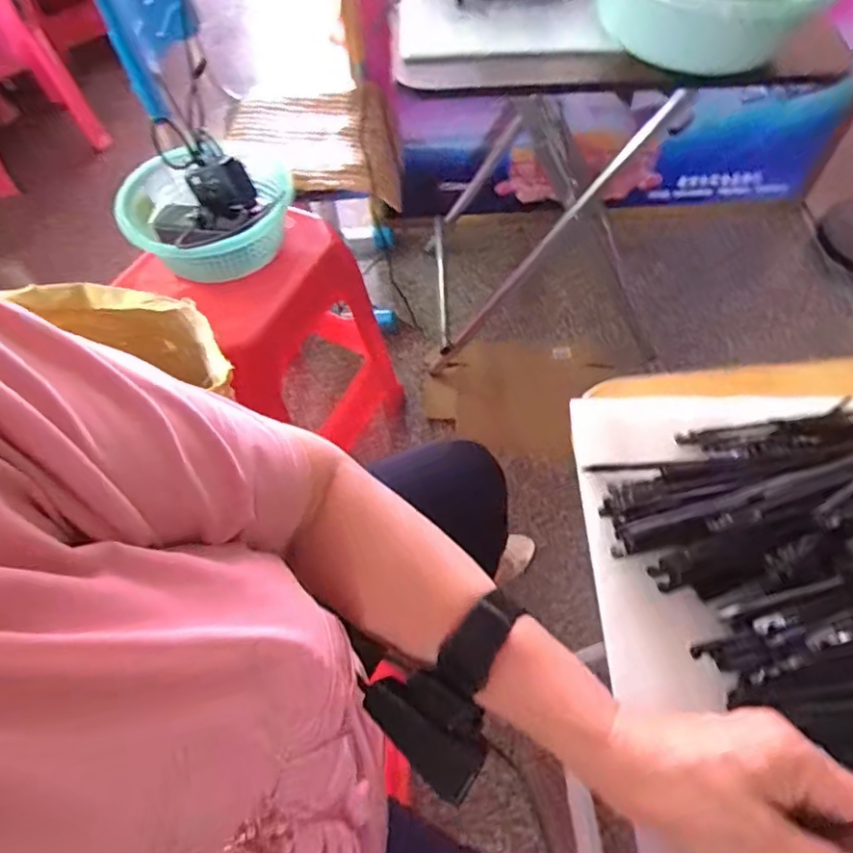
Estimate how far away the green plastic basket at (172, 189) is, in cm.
85.2
